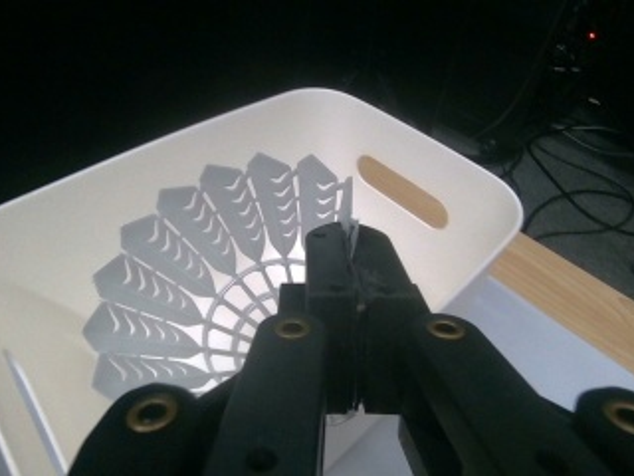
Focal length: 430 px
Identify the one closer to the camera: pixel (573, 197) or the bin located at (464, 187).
bin located at (464, 187)
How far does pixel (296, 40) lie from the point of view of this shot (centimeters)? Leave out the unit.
130.9
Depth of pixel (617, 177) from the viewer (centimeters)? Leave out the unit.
158.8
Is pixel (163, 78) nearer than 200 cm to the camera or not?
Yes.
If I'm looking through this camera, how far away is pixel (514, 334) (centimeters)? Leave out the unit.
35.1
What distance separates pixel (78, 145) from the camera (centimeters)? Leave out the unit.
108.0
